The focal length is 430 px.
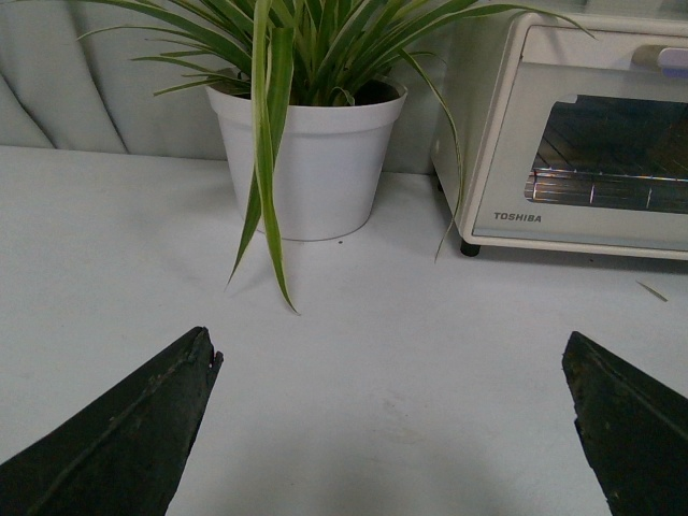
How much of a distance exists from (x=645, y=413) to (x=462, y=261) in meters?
0.330

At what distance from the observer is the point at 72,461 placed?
0.060 metres

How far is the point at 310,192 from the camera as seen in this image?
0.369 metres

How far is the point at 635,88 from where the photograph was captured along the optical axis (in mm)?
289

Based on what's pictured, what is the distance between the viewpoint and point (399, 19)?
35.3 cm

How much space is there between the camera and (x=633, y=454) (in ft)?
0.252

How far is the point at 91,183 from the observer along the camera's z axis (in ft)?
1.564

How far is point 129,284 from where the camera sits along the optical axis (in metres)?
0.336

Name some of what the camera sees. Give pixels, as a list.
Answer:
- oven (581, 141)

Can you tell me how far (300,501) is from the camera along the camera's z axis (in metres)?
0.206

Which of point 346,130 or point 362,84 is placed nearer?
point 346,130

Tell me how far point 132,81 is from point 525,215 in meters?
0.456

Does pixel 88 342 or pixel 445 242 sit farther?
pixel 445 242

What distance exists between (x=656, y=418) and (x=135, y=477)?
8.7cm

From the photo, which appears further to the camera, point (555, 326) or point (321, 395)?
point (555, 326)

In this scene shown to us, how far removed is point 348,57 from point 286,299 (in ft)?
0.687

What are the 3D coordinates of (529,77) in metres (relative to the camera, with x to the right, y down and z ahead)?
(0.127, -0.127, 0.291)

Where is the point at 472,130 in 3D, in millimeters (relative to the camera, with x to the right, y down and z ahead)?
(105, -109, 348)
